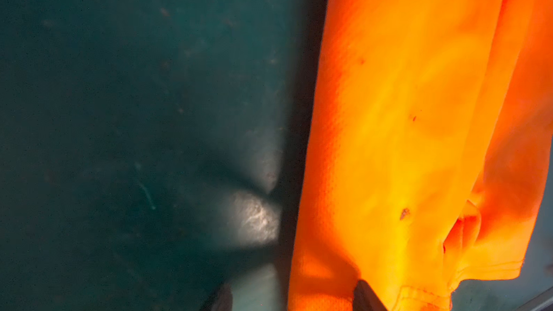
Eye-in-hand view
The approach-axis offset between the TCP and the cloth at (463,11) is 4.5 cm.
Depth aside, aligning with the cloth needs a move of 7.0 cm to the right and 9.0 cm up.
